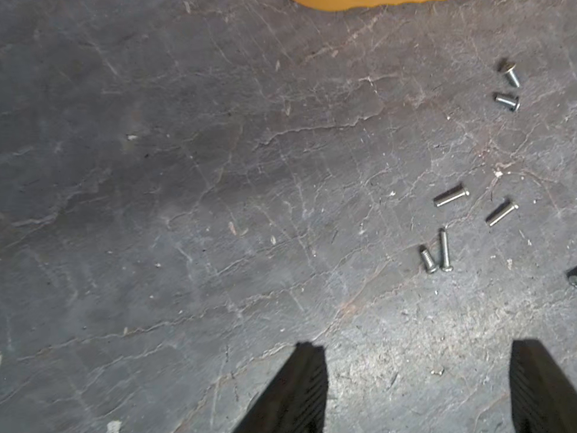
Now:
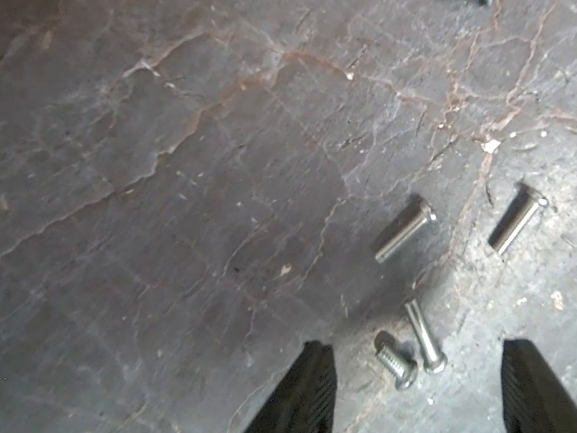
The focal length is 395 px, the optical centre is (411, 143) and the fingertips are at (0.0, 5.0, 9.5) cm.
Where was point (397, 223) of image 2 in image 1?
[448, 192]
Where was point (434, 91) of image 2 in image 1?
[480, 139]
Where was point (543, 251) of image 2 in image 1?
[509, 235]
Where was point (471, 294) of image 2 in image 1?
[470, 242]
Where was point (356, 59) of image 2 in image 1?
[453, 112]
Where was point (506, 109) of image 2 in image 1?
[509, 159]
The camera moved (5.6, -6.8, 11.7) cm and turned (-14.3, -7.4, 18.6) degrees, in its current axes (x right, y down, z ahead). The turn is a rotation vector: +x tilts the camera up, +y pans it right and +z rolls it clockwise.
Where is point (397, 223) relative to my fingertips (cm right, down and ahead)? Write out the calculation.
Same point in image 1: (448, 192)
Lens distortion: small
Without the rotation = (448, 192) rotated by (14.3, 7.4, -18.6) degrees = (498, 71)
Shift in y = 71 − 223 = -152 px
Pixels from centre = 71 − 143 = -72 px
Depth = (focal length × move down − pixels from centre × move ahead) / shift = (395 × (-6.8) − (-72) × 11.7) / (-152) = (-2686 − (-842.4)) / (-152) = -1843.6 / (-152) = 12.1 cm
Right of the camera ≈ -0.4 cm
Down from the camera ≈ 2.3 cm
From the fingertips = (right, down, depth) − fingertips = (-0.4, 2.3, 12.1) − (0.0, 5.0, 9.5) = (-0.4, -2.7, 2.6) cm
If I closed now, would that point be between the fingertips? no
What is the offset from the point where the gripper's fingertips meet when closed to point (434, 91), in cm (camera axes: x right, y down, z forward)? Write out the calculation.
Same point in image 1: (480, 139)
Lens distortion: small
Without the rotation = (480, 139) rotated by (14.3, 7.4, -18.6) degrees = (516, 5)
Shift in y = 5 − 91 = -86 px
Pixels from centre = 5 − 143 = -138 px
Depth = (focal length × move down − pixels from centre × move ahead) / shift = (395 × (-6.8) − (-138) × 11.7) / (-86) = (-2686 − (-1614.6)) / (-86) = -1071.4 / (-86) = 12.5 cm
Right of the camera ≈ 0.7 cm
Down from the camera ≈ -1.5 cm
From the fingertips = (right, down, depth) − fingertips = (0.7, -1.5, 12.5) − (0.0, 5.0, 9.5) = (0.7, -6.5, 3.0) cm
If I closed now, would that point be between the fingertips? no
